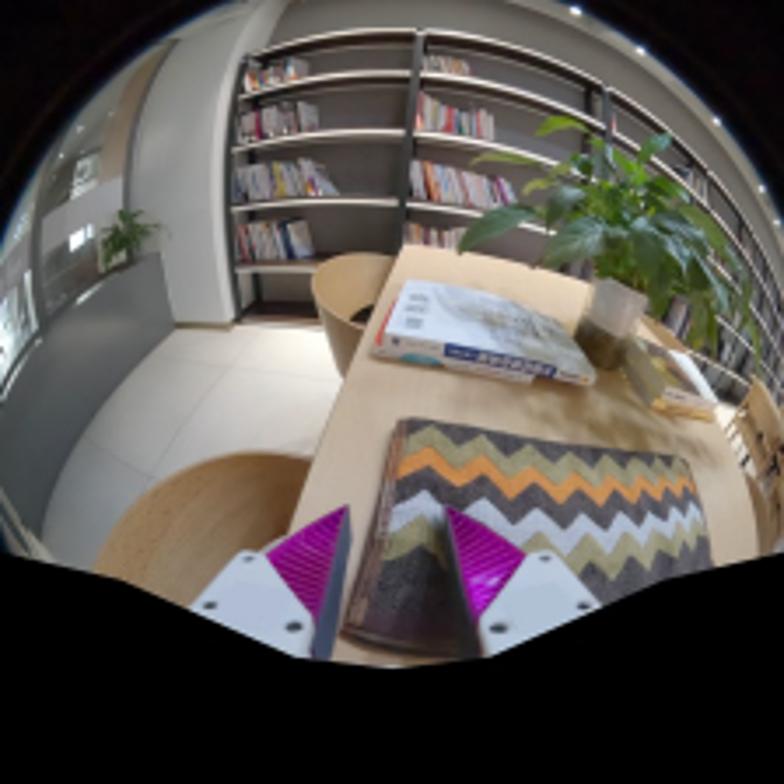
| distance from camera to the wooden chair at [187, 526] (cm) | 23 |
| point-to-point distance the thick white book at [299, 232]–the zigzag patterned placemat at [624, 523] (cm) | 196 |
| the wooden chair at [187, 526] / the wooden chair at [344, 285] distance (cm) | 67 |
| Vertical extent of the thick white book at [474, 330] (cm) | 4 |
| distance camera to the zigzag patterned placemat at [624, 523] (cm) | 17 |
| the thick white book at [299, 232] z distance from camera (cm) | 163 |
